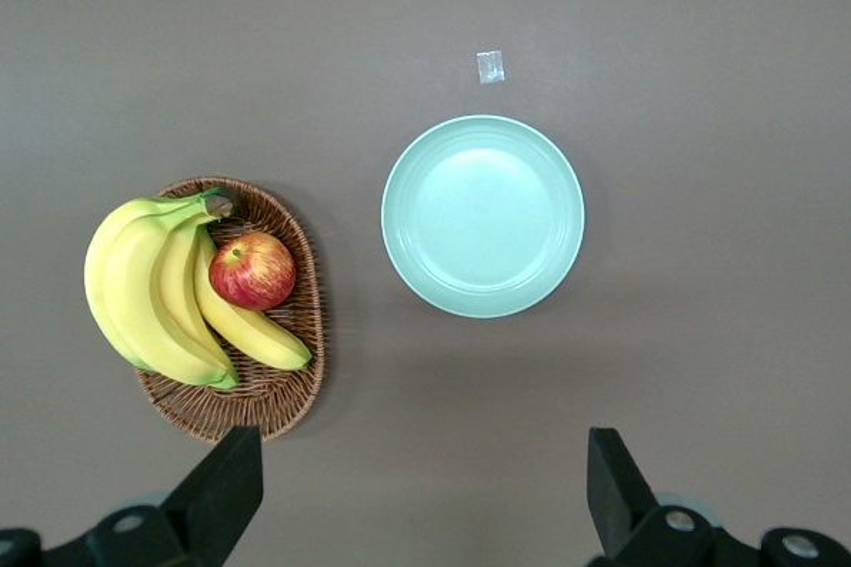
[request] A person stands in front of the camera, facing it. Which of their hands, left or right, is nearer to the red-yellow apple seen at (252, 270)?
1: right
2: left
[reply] 1
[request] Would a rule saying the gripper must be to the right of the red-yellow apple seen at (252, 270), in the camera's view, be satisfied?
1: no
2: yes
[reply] 2
